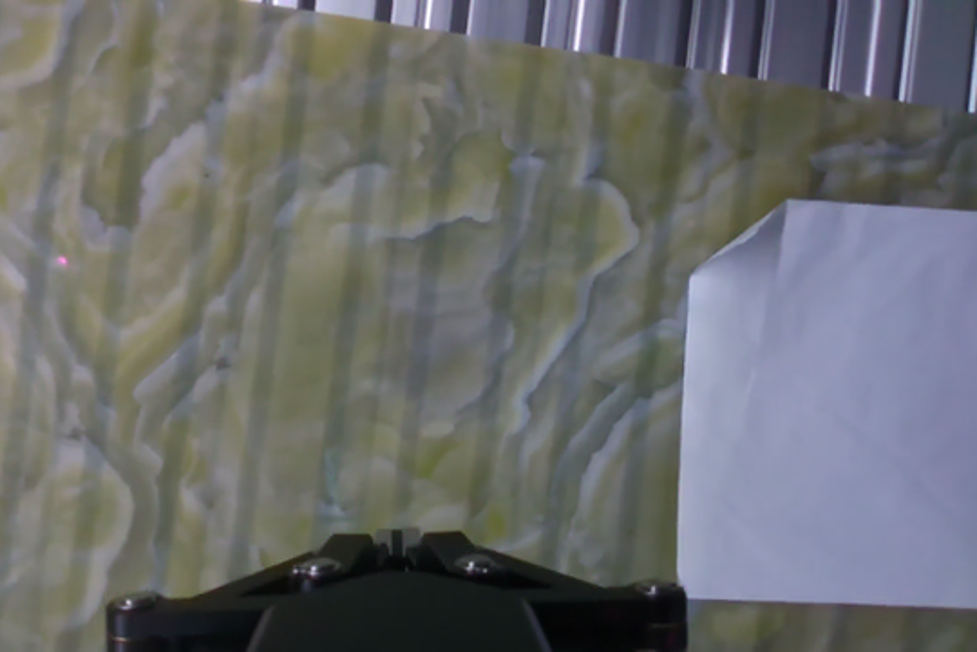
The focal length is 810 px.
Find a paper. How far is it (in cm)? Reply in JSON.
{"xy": [834, 417], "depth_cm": 43.4}
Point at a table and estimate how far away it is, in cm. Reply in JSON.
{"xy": [283, 310], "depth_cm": 42.4}
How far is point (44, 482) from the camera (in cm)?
41.9
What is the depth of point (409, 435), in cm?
42.7
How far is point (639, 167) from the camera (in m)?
0.432
